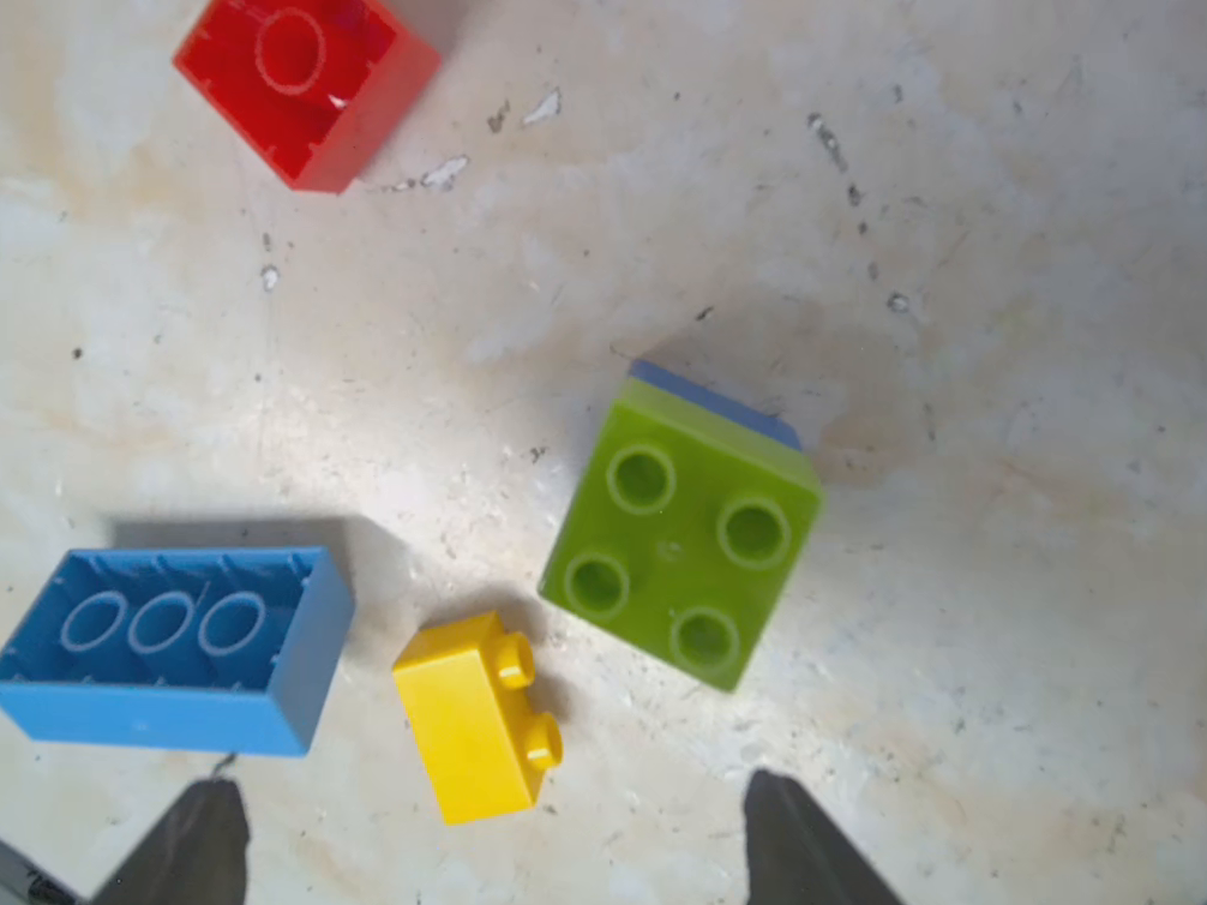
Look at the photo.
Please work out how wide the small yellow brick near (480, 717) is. 23mm
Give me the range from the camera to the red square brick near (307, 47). 140mm
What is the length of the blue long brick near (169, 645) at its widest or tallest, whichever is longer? 68mm
